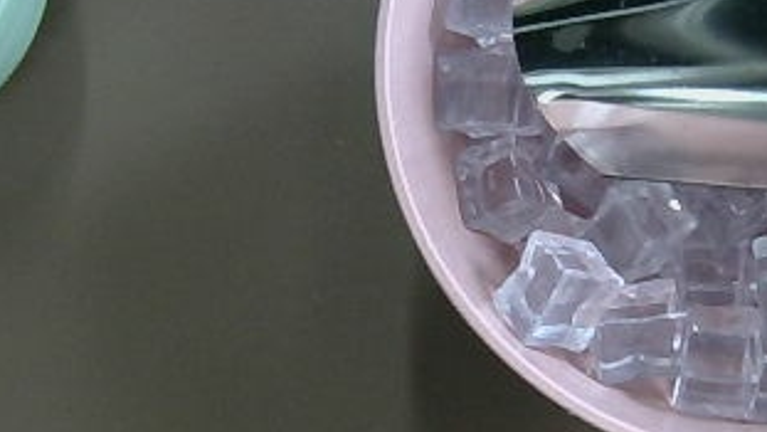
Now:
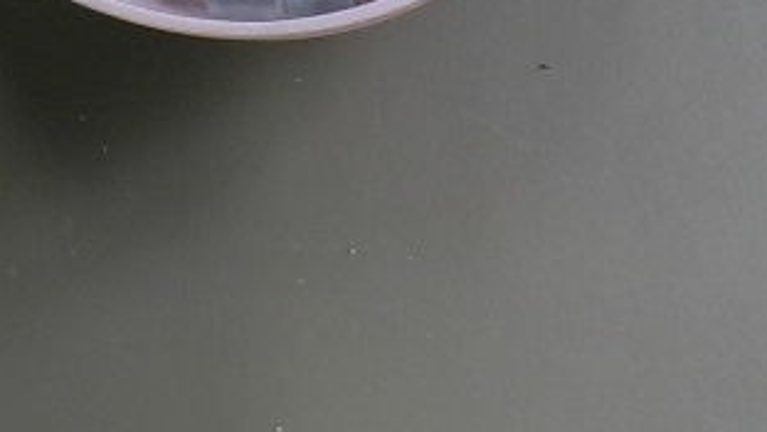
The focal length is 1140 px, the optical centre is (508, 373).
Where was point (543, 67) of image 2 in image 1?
out of view
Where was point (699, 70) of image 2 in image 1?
out of view
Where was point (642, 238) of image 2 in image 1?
out of view
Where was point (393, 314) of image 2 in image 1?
out of view
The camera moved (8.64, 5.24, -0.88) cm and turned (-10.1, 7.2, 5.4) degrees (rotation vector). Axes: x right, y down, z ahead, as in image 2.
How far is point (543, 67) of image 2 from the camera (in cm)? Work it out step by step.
Same point in image 1: out of view, so can't triangulate
Estimated depth: about 36.4 cm
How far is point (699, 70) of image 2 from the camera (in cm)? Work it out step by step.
Same point in image 1: out of view, so can't triangulate
Estimated depth: about 36.7 cm
